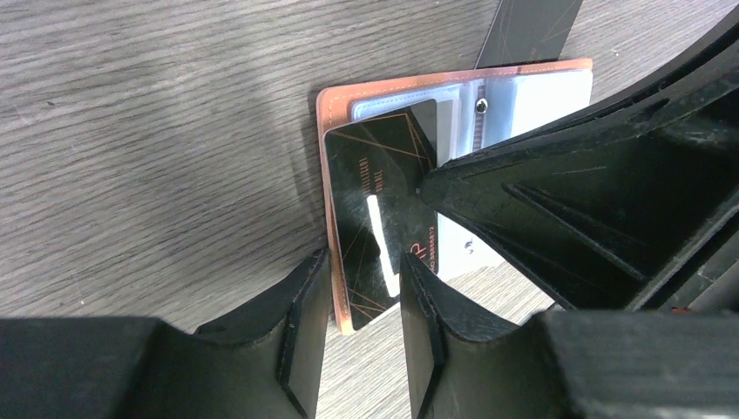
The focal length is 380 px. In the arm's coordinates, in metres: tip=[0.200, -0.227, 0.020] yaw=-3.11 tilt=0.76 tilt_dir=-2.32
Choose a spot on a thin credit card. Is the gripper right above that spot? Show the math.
Thin credit card: at (381, 152)
Where the gripper would land: (351, 249)
Error right in the picture ≈ 0.012 m
Error up in the picture ≈ 0.040 m
Picture right, in the arm's axes = (cos(yaw), sin(yaw)) = (cos(-3.11), sin(-3.11)) = (-1.000, -0.032)
Picture up, in the arm's axes = (-sin(yaw), cos(yaw)) = (0.032, -1.000)
Move = error right × picture right + error up × picture up = 0.012 × (-1.000, -0.032) + 0.040 × (0.032, -1.000) = (-0.011, -0.040) m
Target = tip + move = (0.200, -0.227) + (-0.011, -0.040) = (0.189, -0.267) m
Length of the move = √((-0.011)² + (-0.040)²) = 0.041 m
Lined up (within 0.02 m)? 0.041 ≥ 0.02, so no
